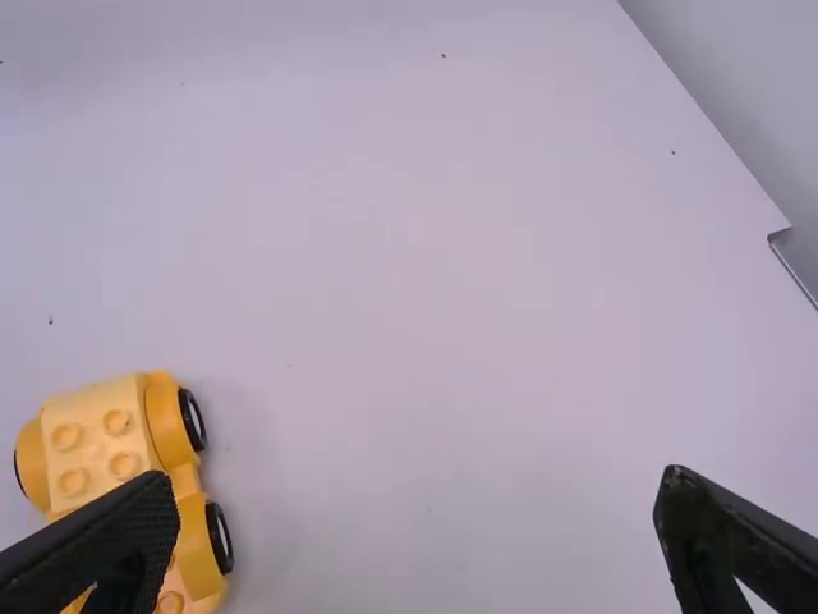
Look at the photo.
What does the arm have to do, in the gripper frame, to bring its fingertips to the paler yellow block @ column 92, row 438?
It's 4.4 in to the left, 1.6 in down and 2.6 in forward.
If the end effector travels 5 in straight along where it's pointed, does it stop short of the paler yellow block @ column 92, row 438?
nope
